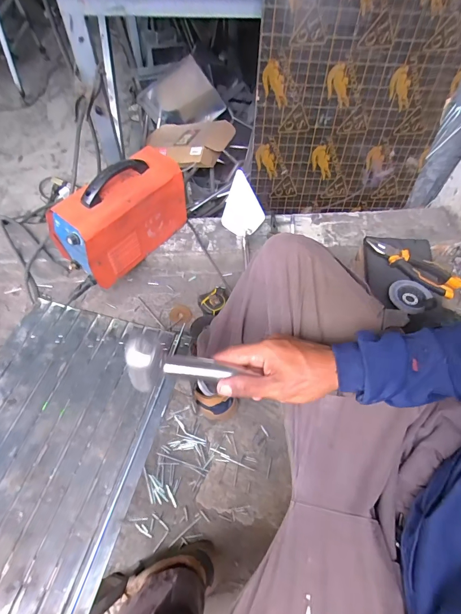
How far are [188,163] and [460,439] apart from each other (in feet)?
4.19

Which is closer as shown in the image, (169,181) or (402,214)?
(169,181)

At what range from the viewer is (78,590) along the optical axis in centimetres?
34.5

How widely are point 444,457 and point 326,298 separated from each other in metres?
0.22

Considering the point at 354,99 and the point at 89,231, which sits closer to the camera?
the point at 89,231

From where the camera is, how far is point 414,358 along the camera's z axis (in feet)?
1.12

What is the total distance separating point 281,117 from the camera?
94.6 cm

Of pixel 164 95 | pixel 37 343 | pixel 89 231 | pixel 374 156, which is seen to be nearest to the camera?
pixel 37 343

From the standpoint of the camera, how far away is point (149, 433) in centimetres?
42.5

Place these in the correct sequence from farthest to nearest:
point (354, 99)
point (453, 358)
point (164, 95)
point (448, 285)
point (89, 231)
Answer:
point (164, 95)
point (354, 99)
point (89, 231)
point (448, 285)
point (453, 358)

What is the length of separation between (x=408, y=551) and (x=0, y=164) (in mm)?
2091

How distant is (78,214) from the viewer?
0.75 m

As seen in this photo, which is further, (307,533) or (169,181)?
(169,181)

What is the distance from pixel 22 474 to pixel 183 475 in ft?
1.40

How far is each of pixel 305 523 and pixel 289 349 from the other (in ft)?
0.60

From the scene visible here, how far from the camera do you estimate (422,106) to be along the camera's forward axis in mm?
947

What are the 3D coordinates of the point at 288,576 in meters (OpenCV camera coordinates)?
(0.056, 0.259, 0.322)

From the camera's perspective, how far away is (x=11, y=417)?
0.43 m

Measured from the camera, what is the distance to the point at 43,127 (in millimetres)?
1823

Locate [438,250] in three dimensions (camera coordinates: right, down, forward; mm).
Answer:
(654, -177, 1055)

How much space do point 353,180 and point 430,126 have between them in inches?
9.71

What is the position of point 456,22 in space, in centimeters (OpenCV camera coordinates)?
(55.1, -69.4, 81.8)

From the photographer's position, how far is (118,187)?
79.2 centimetres
